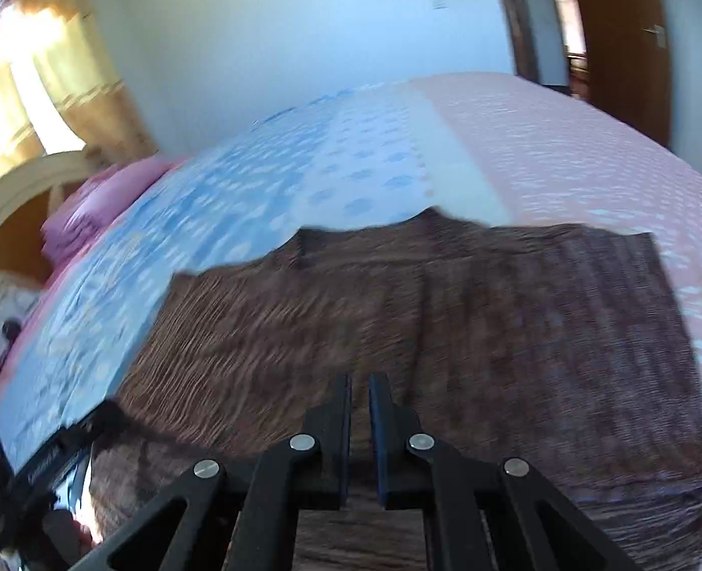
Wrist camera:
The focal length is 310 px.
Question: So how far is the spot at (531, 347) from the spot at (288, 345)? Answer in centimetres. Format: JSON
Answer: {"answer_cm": 14}

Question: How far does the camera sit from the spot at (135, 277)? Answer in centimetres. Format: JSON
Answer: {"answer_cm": 41}

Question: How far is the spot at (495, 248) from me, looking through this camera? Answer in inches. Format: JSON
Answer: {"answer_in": 8}

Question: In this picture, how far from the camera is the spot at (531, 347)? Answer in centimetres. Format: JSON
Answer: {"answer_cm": 14}

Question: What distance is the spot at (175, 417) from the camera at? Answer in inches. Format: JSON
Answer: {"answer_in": 7}

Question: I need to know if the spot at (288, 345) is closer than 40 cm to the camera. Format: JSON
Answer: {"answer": true}

